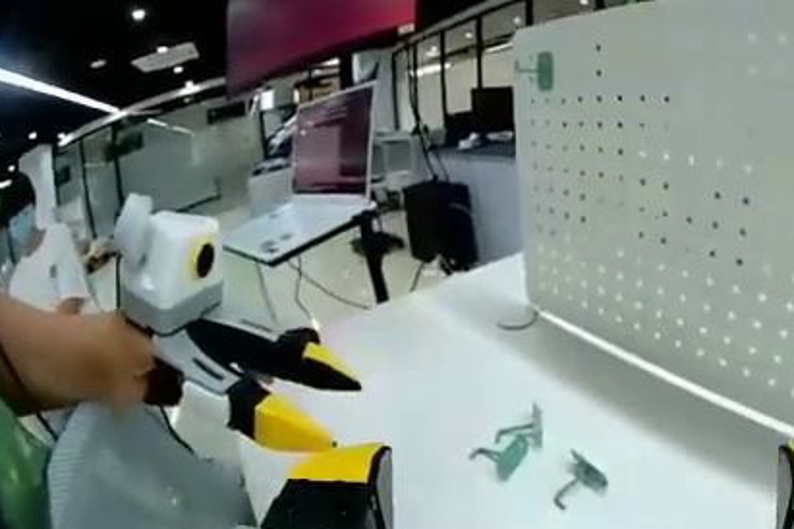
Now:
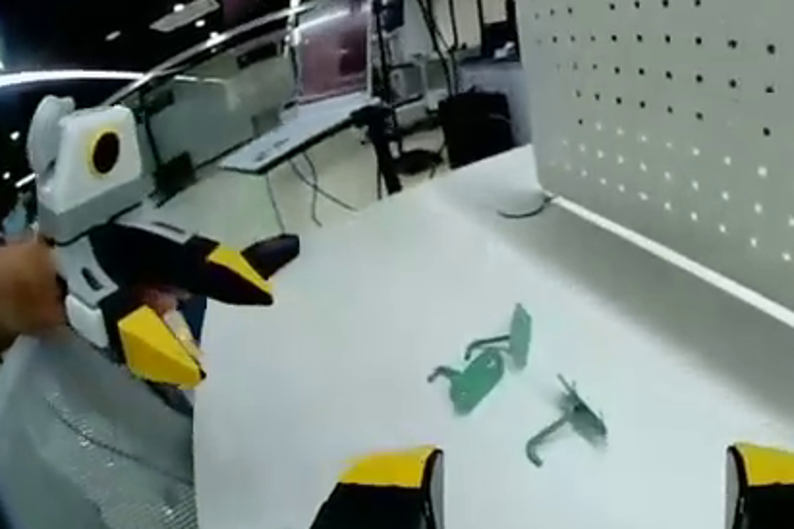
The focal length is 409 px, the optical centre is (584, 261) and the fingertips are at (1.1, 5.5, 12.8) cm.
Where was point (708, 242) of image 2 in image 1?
[668, 353]
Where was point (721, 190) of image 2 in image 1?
[678, 317]
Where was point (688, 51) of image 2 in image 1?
[659, 214]
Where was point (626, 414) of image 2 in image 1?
[623, 476]
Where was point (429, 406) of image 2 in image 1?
[473, 476]
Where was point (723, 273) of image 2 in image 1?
[680, 375]
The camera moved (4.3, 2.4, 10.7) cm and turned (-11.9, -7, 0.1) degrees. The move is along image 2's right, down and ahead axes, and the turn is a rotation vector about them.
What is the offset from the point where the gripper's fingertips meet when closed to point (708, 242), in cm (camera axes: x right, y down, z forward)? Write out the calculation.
Match in image 1: (668, 353)
Lens distortion: too large to triangulate
Estimated depth ≈ 29.5 cm
Right of the camera ≈ 9.2 cm
Down from the camera ≈ -1.4 cm
Offset = (right, down, depth) − fingertips = (9.2, -1.4, 29.5) − (1.1, 5.5, 12.8) = (8.1, -6.9, 16.7) cm
Is that point where the fingertips would close? no
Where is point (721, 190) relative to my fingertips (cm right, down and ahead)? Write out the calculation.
Match in image 1: (678, 317)
Lens distortion: too large to triangulate
Estimated depth ≈ 26.5 cm
Right of the camera ≈ 9.4 cm
Down from the camera ≈ -4.9 cm
Offset = (right, down, depth) − fingertips = (9.4, -4.9, 26.5) − (1.1, 5.5, 12.8) = (8.3, -10.4, 13.7) cm
Is that point where the fingertips would close? no
